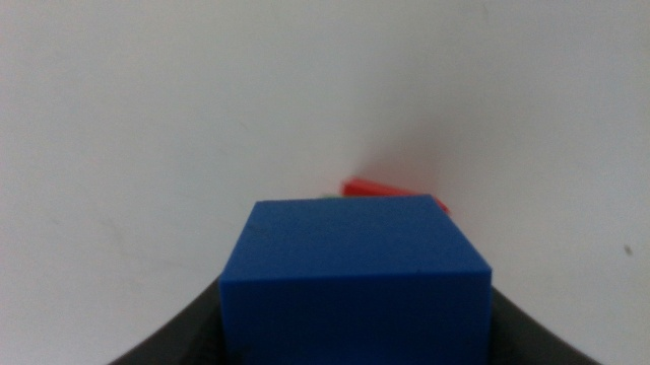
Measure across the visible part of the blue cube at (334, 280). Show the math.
Actual span ≈ 5.4 cm
Edge pixels: (220, 280), (490, 280)
Span in pixels = 490 - 220 = 270 px
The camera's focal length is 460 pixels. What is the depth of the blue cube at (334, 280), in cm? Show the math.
Depth = focal length × actual span / span in pixels = 460 × 5.4 / 270 = 9.2 cm
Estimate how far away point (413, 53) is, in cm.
25.0
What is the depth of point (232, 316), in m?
0.091
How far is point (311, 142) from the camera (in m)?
0.256
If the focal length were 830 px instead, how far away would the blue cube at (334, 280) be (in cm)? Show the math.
Depth = focal length × actual span / span in pixels = 830 × 5.4 / 270 = 16.6 cm
